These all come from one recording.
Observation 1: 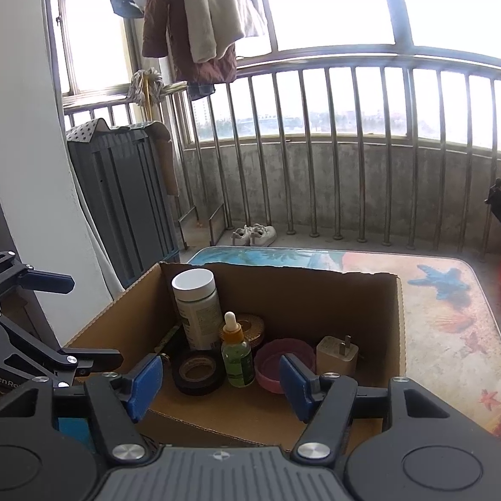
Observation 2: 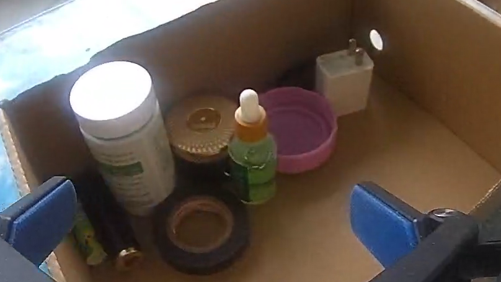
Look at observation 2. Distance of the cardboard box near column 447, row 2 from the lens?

It's roughly 30.1cm from the lens.

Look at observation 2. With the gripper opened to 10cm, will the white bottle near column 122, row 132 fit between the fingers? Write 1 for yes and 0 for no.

1

